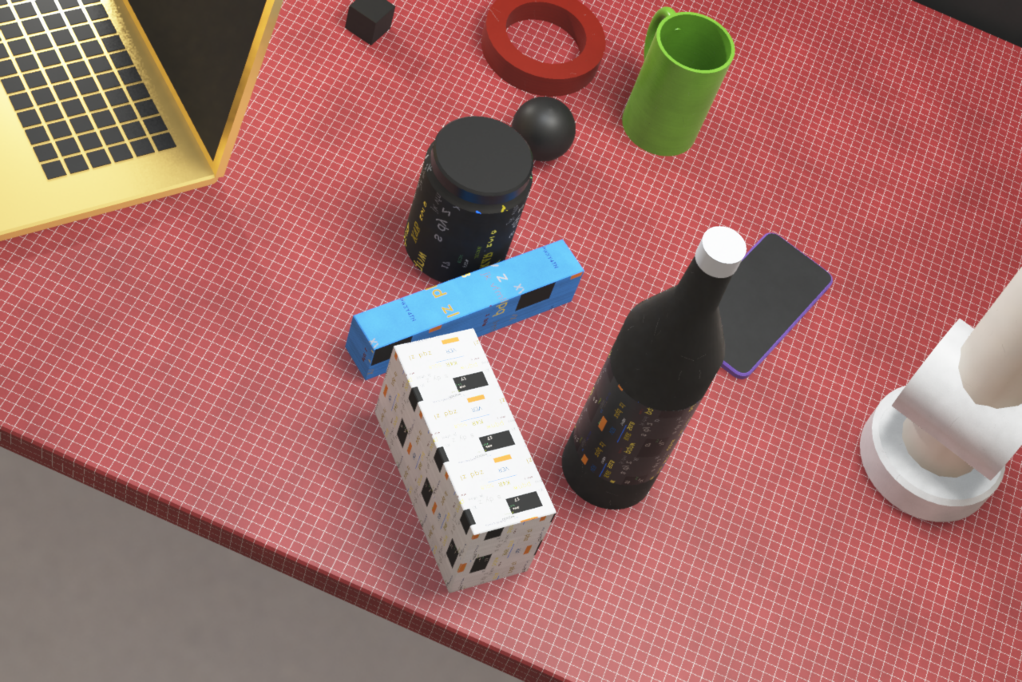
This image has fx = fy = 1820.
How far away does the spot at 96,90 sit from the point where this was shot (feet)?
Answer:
5.0 ft
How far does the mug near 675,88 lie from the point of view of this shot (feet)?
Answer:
5.2 ft
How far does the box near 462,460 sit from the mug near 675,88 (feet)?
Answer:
1.4 ft
